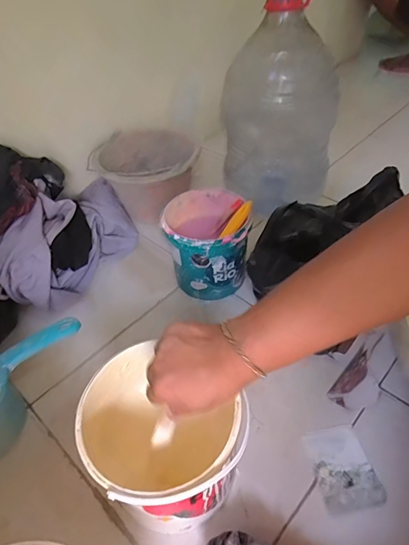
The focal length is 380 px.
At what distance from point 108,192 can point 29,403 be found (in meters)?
0.466

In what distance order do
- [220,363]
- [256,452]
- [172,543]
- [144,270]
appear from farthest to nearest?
1. [144,270]
2. [256,452]
3. [172,543]
4. [220,363]

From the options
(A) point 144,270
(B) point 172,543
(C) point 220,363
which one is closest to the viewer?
(C) point 220,363

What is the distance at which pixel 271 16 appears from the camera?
0.652 meters

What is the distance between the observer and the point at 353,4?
4.567 ft

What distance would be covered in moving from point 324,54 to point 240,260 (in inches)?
15.64

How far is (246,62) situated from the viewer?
2.326 feet

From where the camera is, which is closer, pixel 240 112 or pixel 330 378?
pixel 330 378

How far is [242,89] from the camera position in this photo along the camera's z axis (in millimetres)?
715

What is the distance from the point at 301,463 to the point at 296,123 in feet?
1.883

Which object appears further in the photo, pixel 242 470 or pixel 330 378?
pixel 330 378

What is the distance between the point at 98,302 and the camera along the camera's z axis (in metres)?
0.730

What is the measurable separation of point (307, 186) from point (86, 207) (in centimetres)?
50.3

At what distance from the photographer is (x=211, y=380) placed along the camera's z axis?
340mm

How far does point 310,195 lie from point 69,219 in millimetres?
556

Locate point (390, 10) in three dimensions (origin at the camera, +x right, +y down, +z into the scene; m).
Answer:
(0.608, -0.857, 1.243)

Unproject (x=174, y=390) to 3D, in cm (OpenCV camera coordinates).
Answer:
(-2.8, 10.8, 34.7)

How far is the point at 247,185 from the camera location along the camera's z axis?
2.830ft

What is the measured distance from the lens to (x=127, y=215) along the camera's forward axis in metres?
0.885

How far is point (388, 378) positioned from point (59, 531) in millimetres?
505

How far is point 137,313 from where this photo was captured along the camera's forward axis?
725mm

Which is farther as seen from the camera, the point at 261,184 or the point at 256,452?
the point at 261,184

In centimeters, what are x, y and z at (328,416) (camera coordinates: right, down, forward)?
(18.5, 21.5, 56.8)
